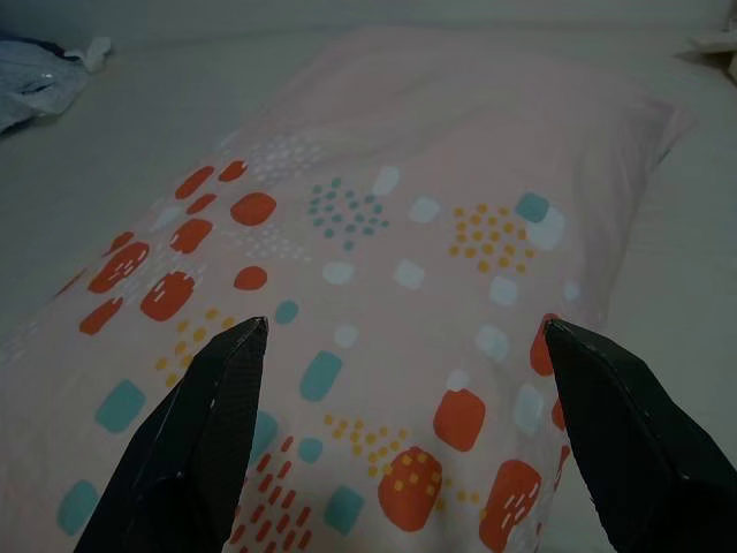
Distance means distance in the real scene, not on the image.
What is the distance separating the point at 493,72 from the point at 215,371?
1.350 feet

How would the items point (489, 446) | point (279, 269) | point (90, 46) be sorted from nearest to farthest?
point (489, 446) → point (279, 269) → point (90, 46)

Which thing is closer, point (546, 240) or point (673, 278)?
point (546, 240)

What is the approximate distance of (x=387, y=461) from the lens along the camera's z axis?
237 mm

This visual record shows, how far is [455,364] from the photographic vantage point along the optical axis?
26.5cm

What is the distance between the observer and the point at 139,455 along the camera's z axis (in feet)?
0.229

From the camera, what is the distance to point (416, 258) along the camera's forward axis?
0.300m

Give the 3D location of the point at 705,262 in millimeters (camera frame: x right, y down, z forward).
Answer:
(335, -12, 469)

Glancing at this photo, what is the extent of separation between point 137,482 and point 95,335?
0.866 feet

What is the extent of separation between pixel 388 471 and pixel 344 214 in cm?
16.5

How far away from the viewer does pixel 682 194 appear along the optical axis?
21.03 inches

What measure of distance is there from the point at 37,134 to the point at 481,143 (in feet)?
2.626

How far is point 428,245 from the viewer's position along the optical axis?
1.001 feet

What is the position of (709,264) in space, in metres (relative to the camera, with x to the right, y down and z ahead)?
(0.338, -0.010, 0.466)

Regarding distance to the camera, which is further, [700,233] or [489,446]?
[700,233]

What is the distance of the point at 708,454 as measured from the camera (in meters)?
0.068

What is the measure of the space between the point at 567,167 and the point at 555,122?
0.162 ft

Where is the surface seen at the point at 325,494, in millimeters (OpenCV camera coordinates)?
(-20, 107, 230)

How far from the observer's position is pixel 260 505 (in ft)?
0.751

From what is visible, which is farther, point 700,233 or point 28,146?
point 28,146

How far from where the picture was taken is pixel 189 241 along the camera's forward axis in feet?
1.065

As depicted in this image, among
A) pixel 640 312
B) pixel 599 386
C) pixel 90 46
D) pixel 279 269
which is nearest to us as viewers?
pixel 599 386

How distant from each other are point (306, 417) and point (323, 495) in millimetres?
39
